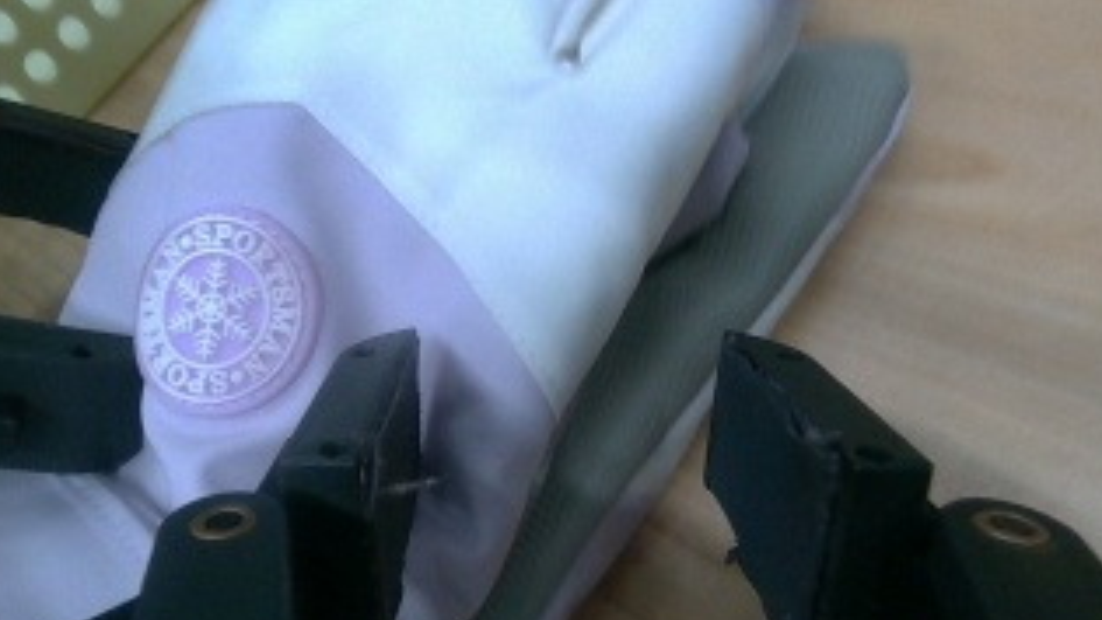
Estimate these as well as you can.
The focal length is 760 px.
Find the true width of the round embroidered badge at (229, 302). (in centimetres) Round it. 2 cm
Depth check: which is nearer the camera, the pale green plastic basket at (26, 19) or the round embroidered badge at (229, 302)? The round embroidered badge
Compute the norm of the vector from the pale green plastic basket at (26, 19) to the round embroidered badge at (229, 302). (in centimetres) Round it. 19 cm
